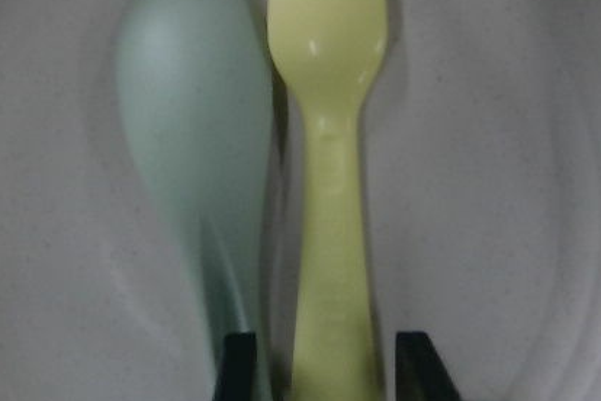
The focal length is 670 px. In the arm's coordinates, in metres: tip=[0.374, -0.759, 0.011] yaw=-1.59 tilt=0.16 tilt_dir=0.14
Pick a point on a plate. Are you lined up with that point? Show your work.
Plate: at (563, 144)
Going straight down, the gripper lands at: (326, 374)
Error right in the image ≈ 0.058 m
Error up in the image ≈ 0.054 m
Image right, in the arm's axes = (cos(yaw), sin(yaw)) = (cos(-1.59), sin(-1.59)) = (-0.019, -1.000)
Image up, in the arm's axes = (-sin(yaw), cos(yaw)) = (1.000, -0.019)
Move = error right × image right + error up × image up = 0.058 × (-0.019, -1.000) + 0.054 × (1.000, -0.019) = (0.053, -0.059) m
Goal = tip + move = (0.374, -0.759) + (0.053, -0.059) = (0.427, -0.818) m
Distance to move = √(0.053² + (-0.059)²) = 0.079 m
Lined up (within 0.02 m)? 0.079 ≥ 0.02, so no
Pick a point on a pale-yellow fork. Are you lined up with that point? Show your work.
Pale-yellow fork: at (328, 71)
Going straight down, the gripper lands at: (326, 374)
Error right in the image ≈ 0.002 m
Error up in the image ≈ 0.071 m
Image right, in the arm's axes = (cos(yaw), sin(yaw)) = (cos(-1.59), sin(-1.59)) = (-0.019, -1.000)
Image up, in the arm's axes = (-sin(yaw), cos(yaw)) = (1.000, -0.019)
Move = error right × image right + error up × image up = 0.002 × (-0.019, -1.000) + 0.071 × (1.000, -0.019) = (0.071, -0.003) m
Goal = tip + move = (0.374, -0.759) + (0.071, -0.003) = (0.445, -0.762) m
Distance to move = √(0.071² + (-0.003)²) = 0.071 m
Lined up (within 0.02 m)? 0.071 ≥ 0.02, so no
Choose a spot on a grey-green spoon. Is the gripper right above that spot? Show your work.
Grey-green spoon: at (193, 115)
Going straight down, the gripper lands at: (326, 374)
Error right in the image ≈ -0.028 m
Error up in the image ≈ 0.061 m
Image right, in the arm's axes = (cos(yaw), sin(yaw)) = (cos(-1.59), sin(-1.59)) = (-0.019, -1.000)
Image up, in the arm's axes = (-sin(yaw), cos(yaw)) = (1.000, -0.019)
Move = error right × image right + error up × image up = -0.028 × (-0.019, -1.000) + 0.061 × (1.000, -0.019) = (0.062, 0.027) m
Goal = tip + move = (0.374, -0.759) + (0.062, 0.027) = (0.436, -0.732) m
Distance to move = √(0.062² + 0.027²) = 0.068 m
Lined up (within 0.02 m)? 0.068 ≥ 0.02, so no
